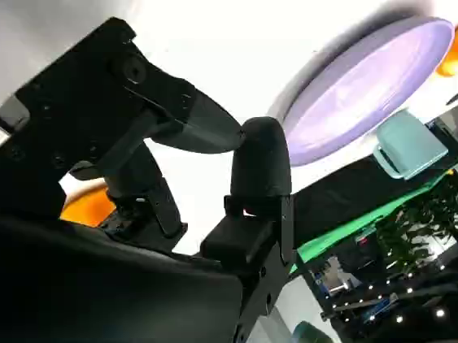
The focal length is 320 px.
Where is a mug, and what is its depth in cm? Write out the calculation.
Location: (406, 147)
Edges: (381, 167), (426, 127)
Size in pixels = sqrt((426 - 381)^2 + (167 - 127)^2) = 60 px
True size ≈ 9.1 cm
Depth = focal length * true size / size in pixels = 320 * 9.1 / 60 = 48.5 cm
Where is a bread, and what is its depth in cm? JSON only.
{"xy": [85, 205], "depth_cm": 23.8}
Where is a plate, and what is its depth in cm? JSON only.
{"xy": [368, 81], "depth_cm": 33.5}
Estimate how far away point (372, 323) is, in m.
4.87
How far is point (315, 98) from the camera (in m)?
0.25
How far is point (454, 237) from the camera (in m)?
4.07
